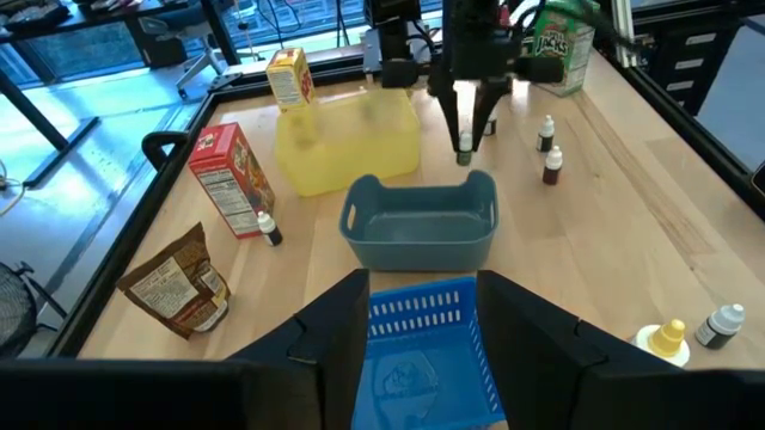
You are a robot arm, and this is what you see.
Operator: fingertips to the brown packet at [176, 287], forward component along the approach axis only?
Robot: In the pointing direction, the distance still to close between the jaws and the brown packet at [176, 287] is 21.4 cm.
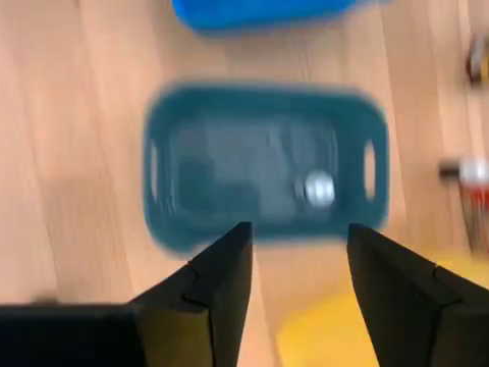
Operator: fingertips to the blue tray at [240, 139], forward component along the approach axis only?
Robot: In the pointing direction, the distance still to close between the jaws and the blue tray at [240, 139] is 15.6 cm.
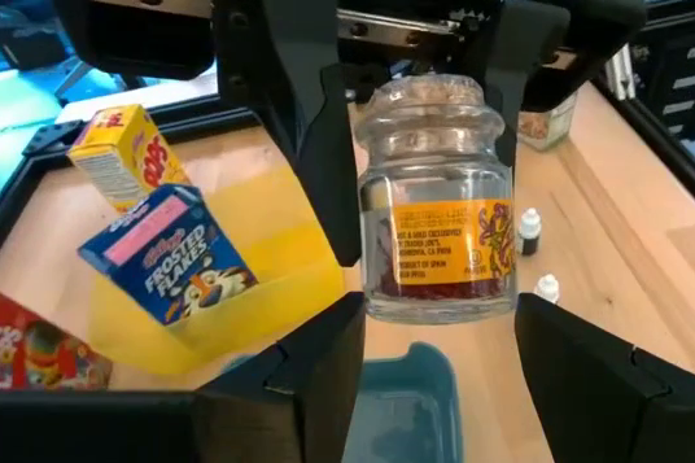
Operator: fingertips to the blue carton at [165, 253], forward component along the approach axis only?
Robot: In the pointing direction, the distance still to close between the jaws and the blue carton at [165, 253] is 15.9 cm.
